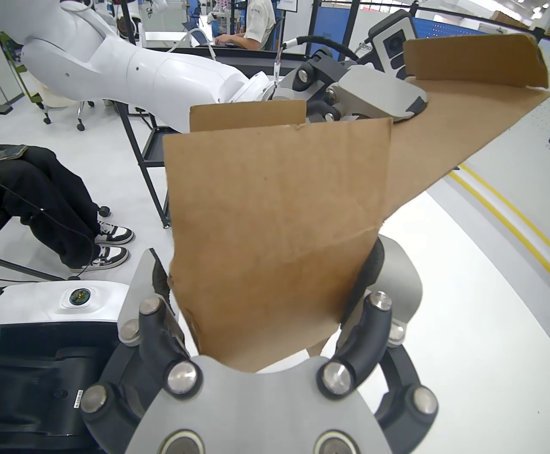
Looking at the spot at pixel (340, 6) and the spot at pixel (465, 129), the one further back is the spot at pixel (340, 6).
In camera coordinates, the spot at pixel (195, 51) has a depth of 0.914m.
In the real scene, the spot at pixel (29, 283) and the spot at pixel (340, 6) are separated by 3.967m, point to point.
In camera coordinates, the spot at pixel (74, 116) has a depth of 1.819m.
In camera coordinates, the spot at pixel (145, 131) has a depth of 1.737m.
